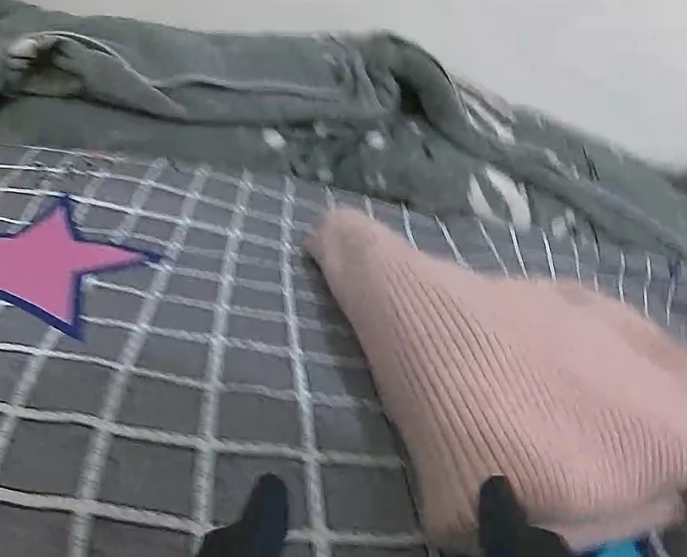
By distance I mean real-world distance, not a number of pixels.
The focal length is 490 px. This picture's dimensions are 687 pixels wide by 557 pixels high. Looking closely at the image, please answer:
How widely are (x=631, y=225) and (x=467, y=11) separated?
0.528 metres

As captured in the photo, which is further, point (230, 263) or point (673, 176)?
point (673, 176)

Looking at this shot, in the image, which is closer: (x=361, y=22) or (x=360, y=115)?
(x=360, y=115)

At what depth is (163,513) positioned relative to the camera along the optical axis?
0.482 feet

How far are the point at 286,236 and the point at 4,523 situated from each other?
0.317 metres

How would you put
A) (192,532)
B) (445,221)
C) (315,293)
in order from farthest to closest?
(445,221), (315,293), (192,532)

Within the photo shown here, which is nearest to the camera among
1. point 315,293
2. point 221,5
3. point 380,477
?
point 380,477

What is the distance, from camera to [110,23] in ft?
1.738

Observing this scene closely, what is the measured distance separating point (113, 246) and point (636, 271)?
1.915 feet

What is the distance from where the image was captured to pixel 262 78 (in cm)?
51.5

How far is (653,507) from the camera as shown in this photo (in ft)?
0.540

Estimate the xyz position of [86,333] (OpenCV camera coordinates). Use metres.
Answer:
(-0.129, 0.023, 0.221)

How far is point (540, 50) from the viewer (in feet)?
2.777

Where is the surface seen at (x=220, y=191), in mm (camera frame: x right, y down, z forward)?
(-109, -80, 422)

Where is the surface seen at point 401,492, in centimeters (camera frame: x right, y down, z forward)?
(2.3, 8.6, 18.3)

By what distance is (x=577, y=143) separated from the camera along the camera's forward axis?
70.0cm

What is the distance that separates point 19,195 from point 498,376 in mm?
378

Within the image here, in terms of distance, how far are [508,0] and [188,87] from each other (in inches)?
26.51

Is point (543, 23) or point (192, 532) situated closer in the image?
point (192, 532)

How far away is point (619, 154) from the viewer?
32.00 inches

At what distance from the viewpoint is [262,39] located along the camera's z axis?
1.896 feet

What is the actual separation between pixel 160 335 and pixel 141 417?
0.063 metres

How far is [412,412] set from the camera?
0.632 ft
